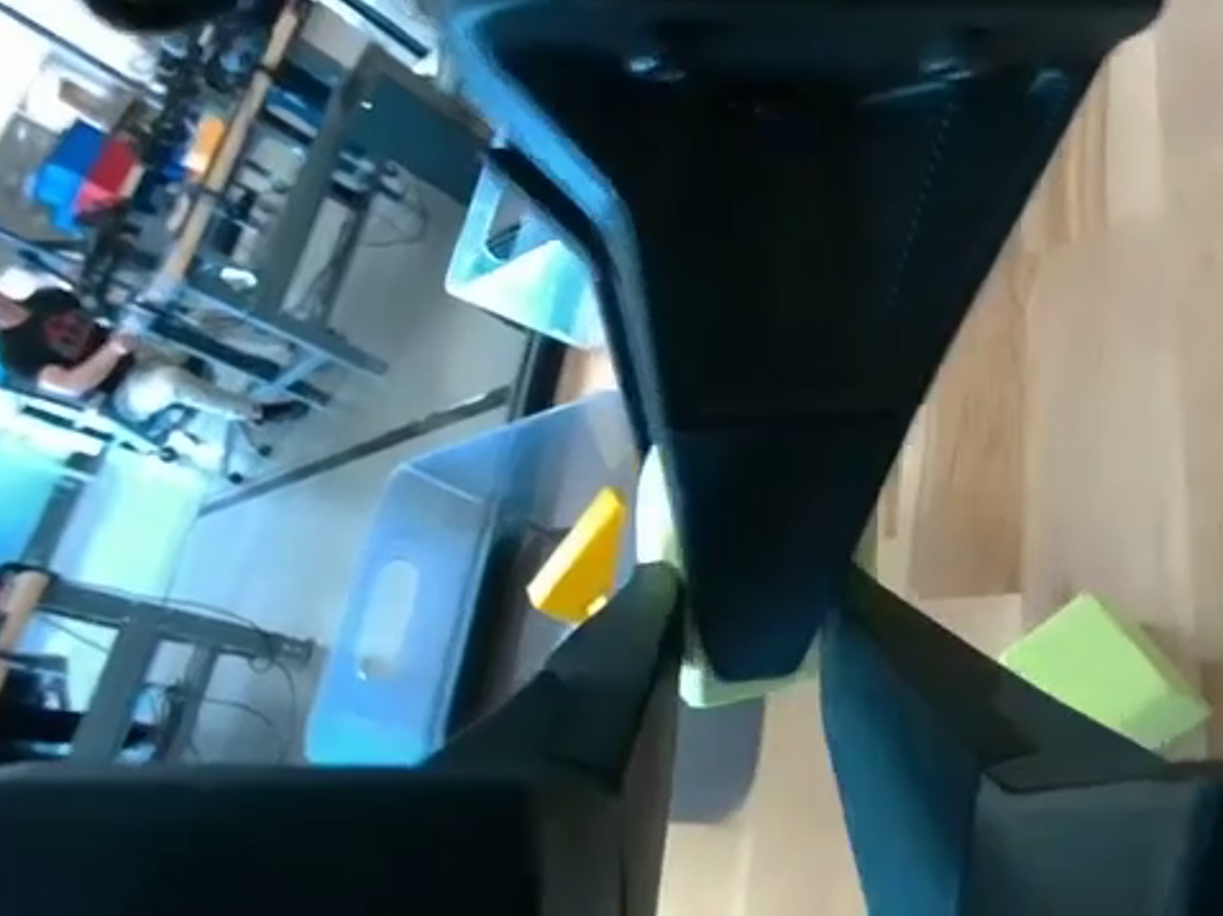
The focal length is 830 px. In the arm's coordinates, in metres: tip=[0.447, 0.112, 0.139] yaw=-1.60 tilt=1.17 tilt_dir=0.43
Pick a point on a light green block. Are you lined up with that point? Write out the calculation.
Light green block: pixel (1086, 656)
Spot straight below the gripper: (1184, 795)
Gap right in the picture ~ -0.002 m
Gap up in the picture ~ 0.026 m
Picture right, in the arm's axes = (cos(yaw), sin(yaw)) = (cos(-1.60), sin(-1.60)) = (-0.029, -1.000)
Picture up, in the arm's axes = (-sin(yaw), cos(yaw)) = (1.000, -0.029)
Move = gap right * picture right + gap up * picture up = -0.002 * (-0.029, -1.000) + 0.026 * (1.000, -0.029) = (0.026, 0.001) m
Goal = tip + move = (0.447, 0.112) + (0.026, 0.001) = (0.473, 0.113) m
Length of the move = sqrt(0.026**2 + 0.001**2) = 0.026 m
Lined up (within 0.02 m)? 0.026 >= 0.02, so no
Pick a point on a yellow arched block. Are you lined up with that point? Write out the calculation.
Yellow arched block: pixel (566, 592)
Spot straight below the gripper: (1184, 795)
Gap right in the picture ~ -0.201 m
Gap up in the picture ~ 0.112 m
Picture right, in the arm's axes = (cos(yaw), sin(yaw)) = (cos(-1.60), sin(-1.60)) = (-0.029, -1.000)
Picture up, in the arm's axes = (-sin(yaw), cos(yaw)) = (1.000, -0.029)
Move = gap right * picture right + gap up * picture up = -0.201 * (-0.029, -1.000) + 0.112 * (1.000, -0.029) = (0.118, 0.198) m
Goal = tip + move = (0.447, 0.112) + (0.118, 0.198) = (0.565, 0.310) m
Length of the move = sqrt(0.118**2 + 0.198**2) = 0.230 m
Lined up (within 0.02 m)? 0.230 >= 0.02, so no
